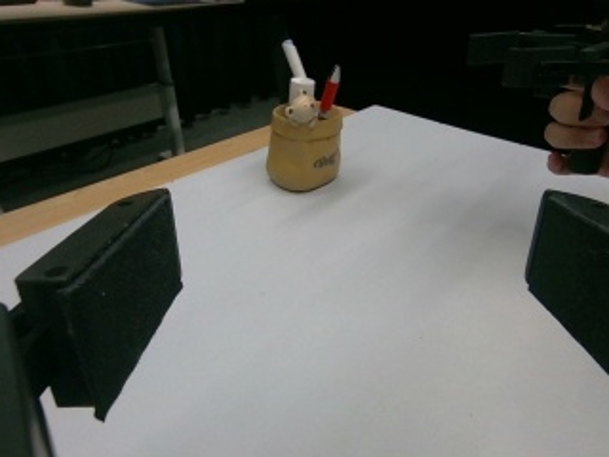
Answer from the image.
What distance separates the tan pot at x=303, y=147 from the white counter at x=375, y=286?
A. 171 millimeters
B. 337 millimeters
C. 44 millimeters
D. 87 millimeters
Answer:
A.
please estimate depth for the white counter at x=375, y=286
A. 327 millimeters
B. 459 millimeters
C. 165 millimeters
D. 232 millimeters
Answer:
A.
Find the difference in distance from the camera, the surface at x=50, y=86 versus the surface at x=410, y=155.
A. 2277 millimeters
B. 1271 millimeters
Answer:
B.
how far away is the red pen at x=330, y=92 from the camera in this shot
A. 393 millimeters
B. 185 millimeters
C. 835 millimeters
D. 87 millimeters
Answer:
A.
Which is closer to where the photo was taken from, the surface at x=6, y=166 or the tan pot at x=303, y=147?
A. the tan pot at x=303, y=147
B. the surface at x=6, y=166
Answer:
A.
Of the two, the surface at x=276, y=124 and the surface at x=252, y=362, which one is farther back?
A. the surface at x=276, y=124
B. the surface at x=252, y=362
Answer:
A.
